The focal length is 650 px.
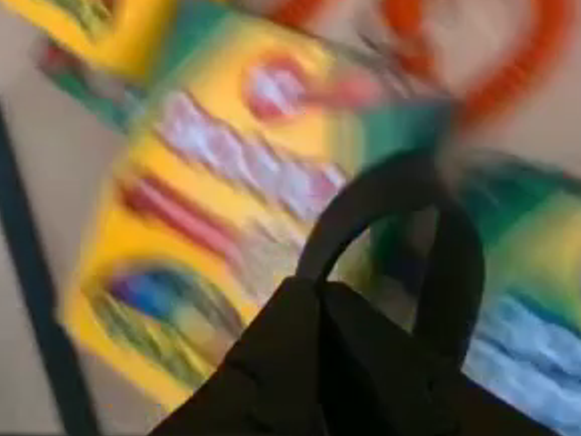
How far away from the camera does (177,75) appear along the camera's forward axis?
0.167 metres

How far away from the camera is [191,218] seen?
163 mm

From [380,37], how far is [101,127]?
0.331 feet

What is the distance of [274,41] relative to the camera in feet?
0.505

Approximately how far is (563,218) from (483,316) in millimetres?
26

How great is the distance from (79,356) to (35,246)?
0.044 m

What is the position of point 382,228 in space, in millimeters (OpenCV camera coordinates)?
(21, 2, 155)

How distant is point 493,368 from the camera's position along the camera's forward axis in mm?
140

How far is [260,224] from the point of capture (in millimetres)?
155

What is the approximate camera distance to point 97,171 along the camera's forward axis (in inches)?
8.71

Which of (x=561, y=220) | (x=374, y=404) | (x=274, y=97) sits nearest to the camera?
(x=374, y=404)

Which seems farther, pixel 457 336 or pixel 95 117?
pixel 95 117

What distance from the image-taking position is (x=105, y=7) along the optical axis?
0.180m

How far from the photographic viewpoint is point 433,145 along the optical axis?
144 millimetres

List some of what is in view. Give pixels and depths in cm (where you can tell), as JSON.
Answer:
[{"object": "thin dark ring", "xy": [403, 175]}, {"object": "crayon boxes", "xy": [204, 207], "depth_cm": 16.2}]

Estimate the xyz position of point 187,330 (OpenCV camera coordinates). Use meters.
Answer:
(-0.026, 0.028, 0.164)

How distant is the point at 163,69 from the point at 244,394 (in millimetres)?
122

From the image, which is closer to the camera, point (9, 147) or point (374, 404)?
point (374, 404)
